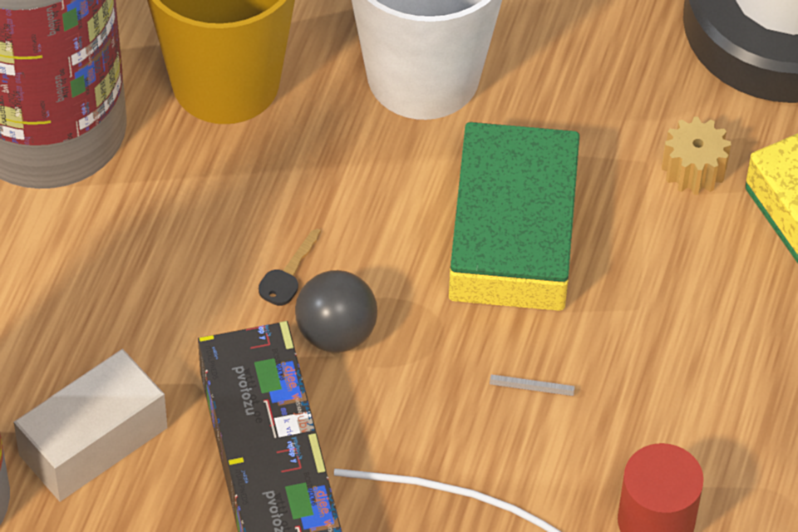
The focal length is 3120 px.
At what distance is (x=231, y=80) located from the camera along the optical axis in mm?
1665

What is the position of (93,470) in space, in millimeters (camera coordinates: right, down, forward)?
(-154, 103, 1575)

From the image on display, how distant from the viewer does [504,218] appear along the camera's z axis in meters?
1.634

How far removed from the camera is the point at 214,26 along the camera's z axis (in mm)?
1616

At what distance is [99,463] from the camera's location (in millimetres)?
1574

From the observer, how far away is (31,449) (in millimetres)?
1562

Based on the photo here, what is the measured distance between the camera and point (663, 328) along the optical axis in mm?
1638

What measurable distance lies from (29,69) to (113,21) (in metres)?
0.054

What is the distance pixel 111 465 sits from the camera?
1.585m

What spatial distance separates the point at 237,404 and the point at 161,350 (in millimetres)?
77

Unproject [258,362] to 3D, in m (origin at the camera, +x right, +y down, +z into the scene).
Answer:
(-0.071, 0.049, 1.580)

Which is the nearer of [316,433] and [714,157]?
[316,433]

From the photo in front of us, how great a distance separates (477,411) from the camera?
1.609 m

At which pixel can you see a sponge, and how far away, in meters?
[514, 216], 1.635 meters

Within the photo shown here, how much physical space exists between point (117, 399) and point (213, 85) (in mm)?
197

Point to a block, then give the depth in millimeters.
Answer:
(91,425), 1559 millimeters

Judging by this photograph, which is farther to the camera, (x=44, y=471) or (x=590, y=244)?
(x=590, y=244)

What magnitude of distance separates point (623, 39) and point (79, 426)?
0.398m
